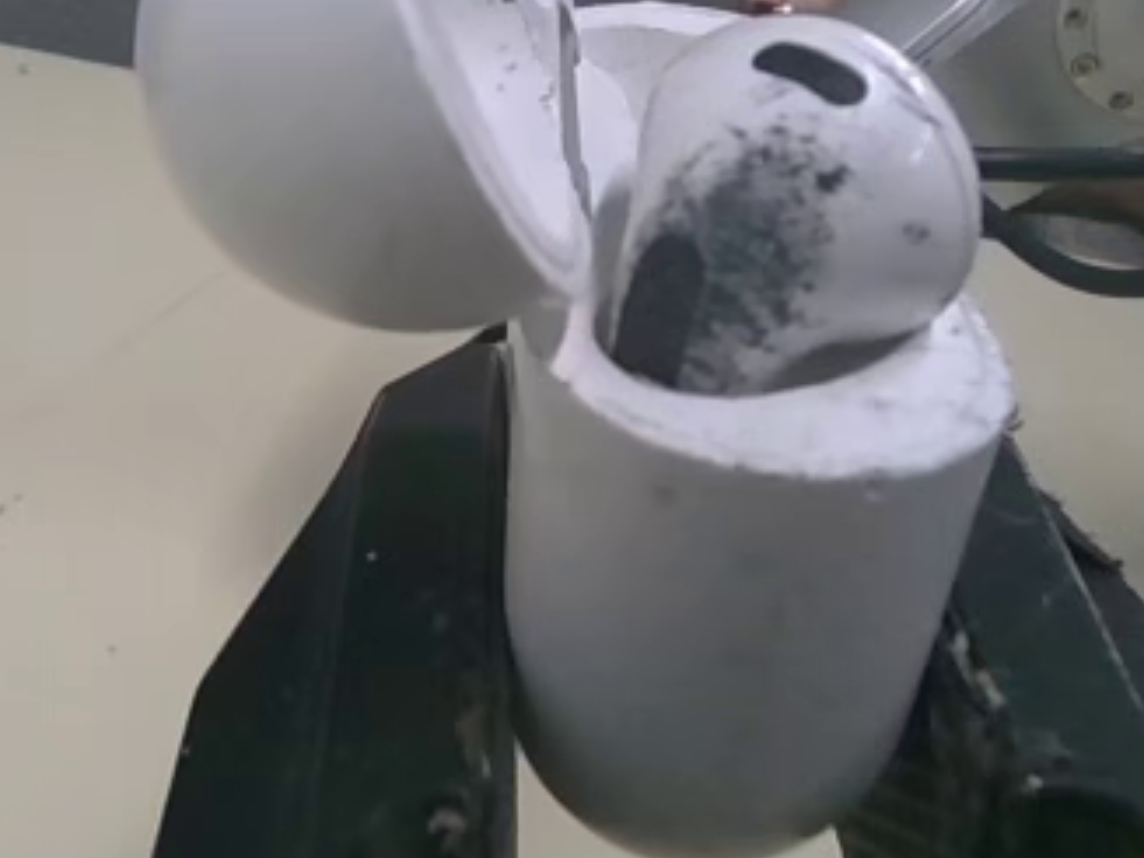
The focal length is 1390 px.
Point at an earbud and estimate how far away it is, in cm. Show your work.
Position in the image: (806, 194)
Edge pixels: (631, 206), (977, 206)
Span in pixels = 977 - 631 = 346 px
True span ≈ 1.5 cm
Depth = focal length × true span / span in pixels = 1390 × 1.5 / 346 = 6.0 cm
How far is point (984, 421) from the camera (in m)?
0.059
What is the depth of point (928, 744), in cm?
6.5
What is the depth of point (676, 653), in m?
0.060
